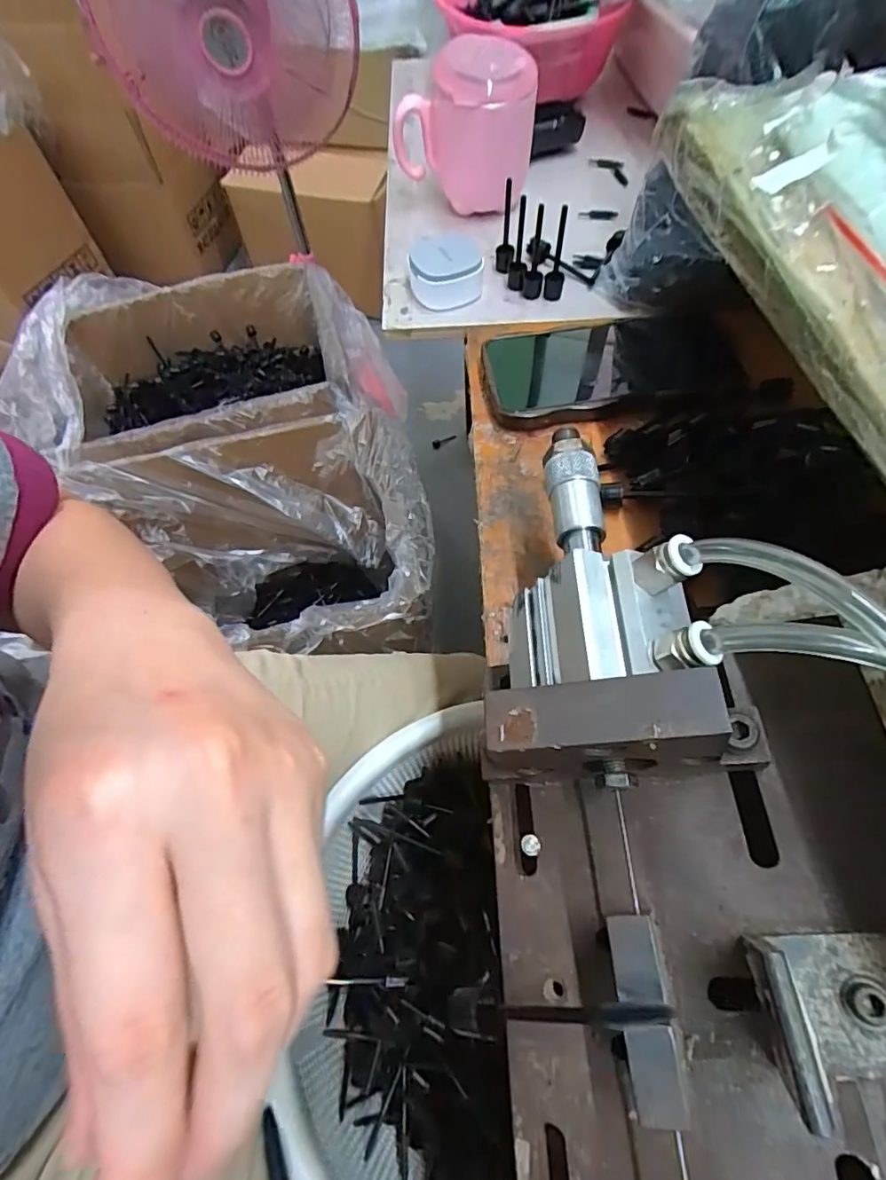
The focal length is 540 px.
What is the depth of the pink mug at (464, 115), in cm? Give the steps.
Endpoints: (466, 34), (466, 216)
True span ≈ 14.8 cm
Span in pixels = 216 - 34 = 182 px
Depth = focal length * true span / span in pixels = 540 * 14.8 / 182 = 43.9 cm
